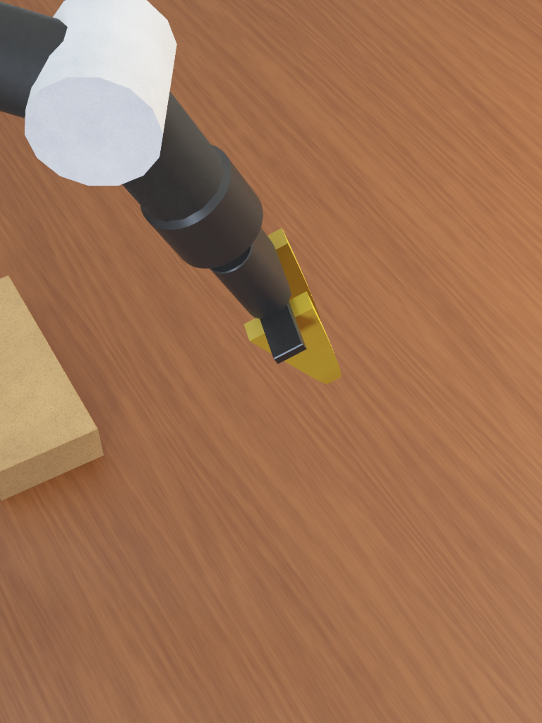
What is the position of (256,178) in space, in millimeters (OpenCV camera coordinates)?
(-14, -181, 1209)

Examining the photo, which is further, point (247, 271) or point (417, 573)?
point (417, 573)

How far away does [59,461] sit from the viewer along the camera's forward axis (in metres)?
0.969

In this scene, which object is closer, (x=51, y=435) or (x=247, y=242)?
(x=247, y=242)

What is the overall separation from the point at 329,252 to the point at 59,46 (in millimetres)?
664

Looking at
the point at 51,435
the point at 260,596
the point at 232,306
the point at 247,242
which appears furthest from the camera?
the point at 232,306

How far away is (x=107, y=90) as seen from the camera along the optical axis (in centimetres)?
47.3

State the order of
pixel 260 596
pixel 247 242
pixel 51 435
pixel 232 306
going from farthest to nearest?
pixel 232 306 > pixel 51 435 > pixel 260 596 > pixel 247 242

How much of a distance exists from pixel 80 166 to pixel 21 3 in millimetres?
1003

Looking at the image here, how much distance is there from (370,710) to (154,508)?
0.233 meters

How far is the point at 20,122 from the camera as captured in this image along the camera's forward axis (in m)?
1.279

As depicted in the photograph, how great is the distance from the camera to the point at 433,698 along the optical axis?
847mm

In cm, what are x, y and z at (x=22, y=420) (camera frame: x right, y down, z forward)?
(-19.8, 4.7, 97.2)

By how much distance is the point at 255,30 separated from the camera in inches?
54.09

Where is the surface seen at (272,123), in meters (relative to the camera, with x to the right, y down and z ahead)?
(0.002, -0.246, 1.265)

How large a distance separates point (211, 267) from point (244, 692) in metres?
0.386

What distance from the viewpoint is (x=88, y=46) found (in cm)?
48.3

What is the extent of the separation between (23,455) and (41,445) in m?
0.015

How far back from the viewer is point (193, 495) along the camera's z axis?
3.164ft

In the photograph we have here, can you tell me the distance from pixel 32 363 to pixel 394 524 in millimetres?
326

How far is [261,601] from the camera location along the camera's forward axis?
0.901 meters

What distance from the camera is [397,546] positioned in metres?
0.928

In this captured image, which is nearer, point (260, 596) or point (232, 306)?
point (260, 596)
